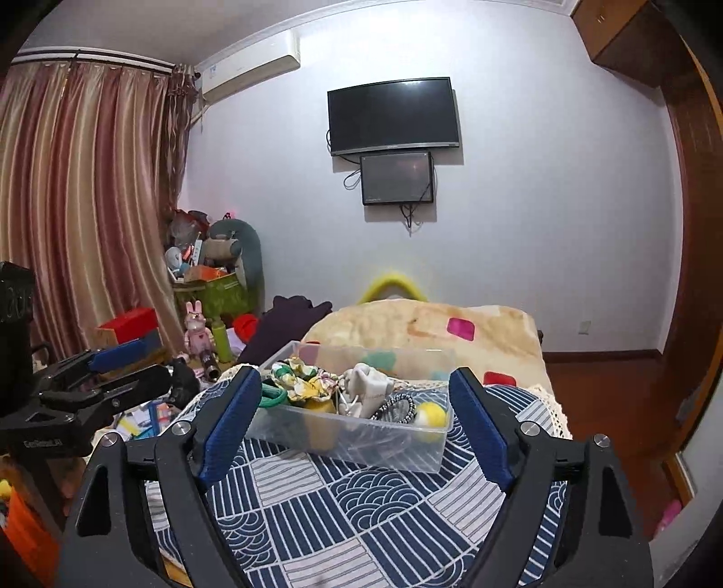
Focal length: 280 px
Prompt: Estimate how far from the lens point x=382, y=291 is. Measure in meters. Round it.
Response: roughly 1.7 m

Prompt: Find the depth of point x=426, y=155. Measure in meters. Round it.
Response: roughly 1.3 m

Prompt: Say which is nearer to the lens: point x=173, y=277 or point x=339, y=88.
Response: point x=339, y=88

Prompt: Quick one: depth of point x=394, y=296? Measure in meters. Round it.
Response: roughly 1.7 m

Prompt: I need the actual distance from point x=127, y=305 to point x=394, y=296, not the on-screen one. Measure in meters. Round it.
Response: roughly 1.8 m

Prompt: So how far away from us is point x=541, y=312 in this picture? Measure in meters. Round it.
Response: roughly 1.4 m

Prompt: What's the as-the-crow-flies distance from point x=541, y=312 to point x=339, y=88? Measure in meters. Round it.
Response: roughly 1.8 m

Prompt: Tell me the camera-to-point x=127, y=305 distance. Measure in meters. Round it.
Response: roughly 1.4 m

